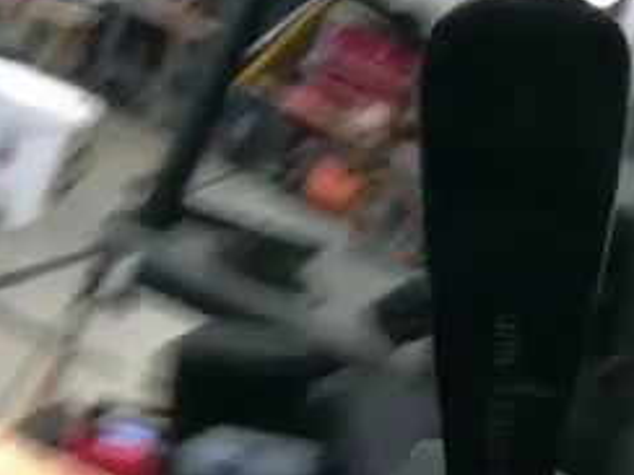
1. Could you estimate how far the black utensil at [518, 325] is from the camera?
approx. 70mm
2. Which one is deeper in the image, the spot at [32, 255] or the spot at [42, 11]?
the spot at [42, 11]
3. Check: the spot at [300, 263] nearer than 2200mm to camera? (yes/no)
yes
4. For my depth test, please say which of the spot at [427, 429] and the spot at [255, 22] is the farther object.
the spot at [255, 22]
